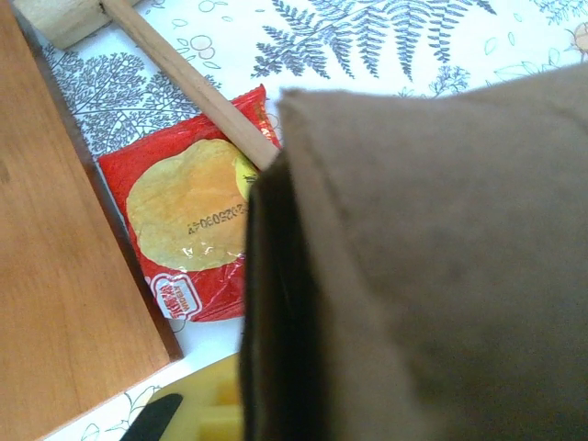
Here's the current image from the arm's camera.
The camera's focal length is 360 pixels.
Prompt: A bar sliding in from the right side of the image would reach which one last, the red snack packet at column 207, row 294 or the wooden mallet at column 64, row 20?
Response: The wooden mallet

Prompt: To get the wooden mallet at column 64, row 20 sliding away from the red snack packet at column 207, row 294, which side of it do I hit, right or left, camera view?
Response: Right

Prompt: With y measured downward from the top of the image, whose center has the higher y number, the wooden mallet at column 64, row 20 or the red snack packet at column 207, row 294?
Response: The red snack packet

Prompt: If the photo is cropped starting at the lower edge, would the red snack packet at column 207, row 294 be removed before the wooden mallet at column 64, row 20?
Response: Yes

